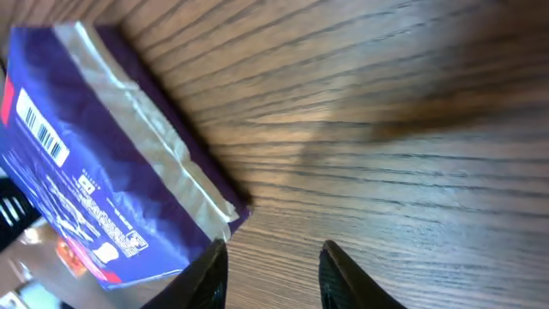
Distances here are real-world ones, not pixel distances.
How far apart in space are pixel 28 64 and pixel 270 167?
0.398 feet

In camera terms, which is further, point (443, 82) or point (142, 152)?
point (142, 152)

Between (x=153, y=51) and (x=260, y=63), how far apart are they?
0.065m

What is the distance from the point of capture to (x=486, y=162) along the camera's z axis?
0.093 metres

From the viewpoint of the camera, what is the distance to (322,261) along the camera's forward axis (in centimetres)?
9.0

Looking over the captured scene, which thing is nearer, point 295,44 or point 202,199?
point 295,44

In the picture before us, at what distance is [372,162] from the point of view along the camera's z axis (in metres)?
0.113

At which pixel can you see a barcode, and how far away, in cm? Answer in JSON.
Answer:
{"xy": [42, 129], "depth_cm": 14.0}

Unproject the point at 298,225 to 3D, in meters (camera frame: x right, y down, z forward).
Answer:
(0.015, 0.039, 0.151)

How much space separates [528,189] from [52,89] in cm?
19.5

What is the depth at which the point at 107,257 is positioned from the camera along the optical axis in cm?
17.7

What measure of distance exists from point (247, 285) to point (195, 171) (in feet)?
0.362

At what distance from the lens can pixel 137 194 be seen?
5.32 inches

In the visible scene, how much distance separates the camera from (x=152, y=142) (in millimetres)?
142

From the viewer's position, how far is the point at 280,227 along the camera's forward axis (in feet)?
0.522

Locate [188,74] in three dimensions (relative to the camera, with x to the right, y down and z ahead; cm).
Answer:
(-4.2, -4.0, 13.9)

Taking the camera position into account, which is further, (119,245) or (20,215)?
(20,215)

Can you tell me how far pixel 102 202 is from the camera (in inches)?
5.70
